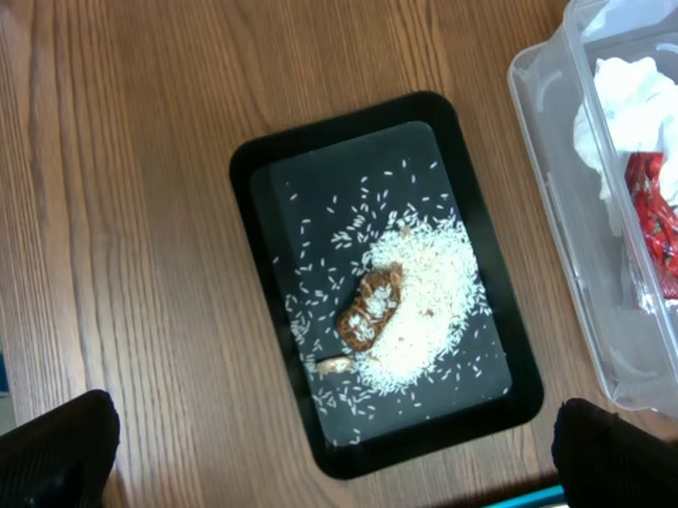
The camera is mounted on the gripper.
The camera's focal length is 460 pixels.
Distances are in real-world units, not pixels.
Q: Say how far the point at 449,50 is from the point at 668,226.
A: That's roughly 235 mm.
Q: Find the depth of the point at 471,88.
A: I'd say 407 mm.
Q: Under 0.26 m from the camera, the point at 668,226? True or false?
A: False
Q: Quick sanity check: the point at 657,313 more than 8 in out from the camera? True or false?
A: True
